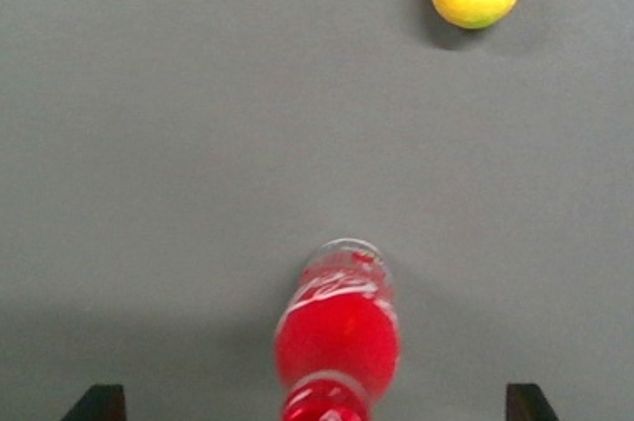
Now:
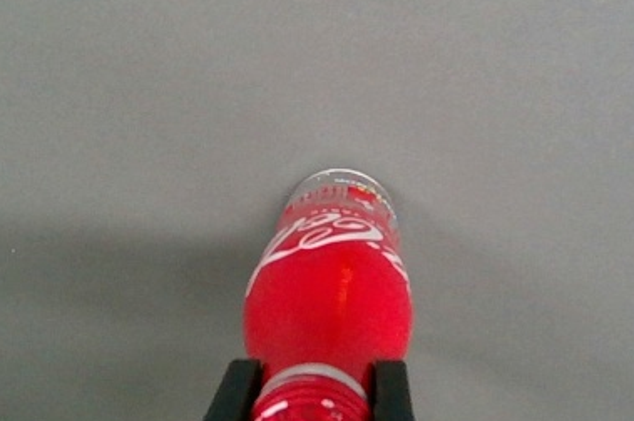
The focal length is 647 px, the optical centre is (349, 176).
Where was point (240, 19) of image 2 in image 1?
[270, 116]
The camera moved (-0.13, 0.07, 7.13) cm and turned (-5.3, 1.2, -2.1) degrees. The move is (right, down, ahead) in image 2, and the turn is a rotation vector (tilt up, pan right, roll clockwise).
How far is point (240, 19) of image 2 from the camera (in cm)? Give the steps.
In image 1: (270, 116)
Lens distortion: small
Without the rotation = (270, 116) rotated by (5.3, -1.2, 2.1) degrees = (258, 52)
Parallax in y = 52 - 19 = 33 px
Pixels from centre = 52 - 176 = -124 px
Depth = (focal length × move down - pixels from centre × move ahead) / parallax = (647 × 0.07 - (-124) × 7.13) / 33 = (45.29 - (-884.12)) / 33 = 929.41 / 33 = 28.2 cm
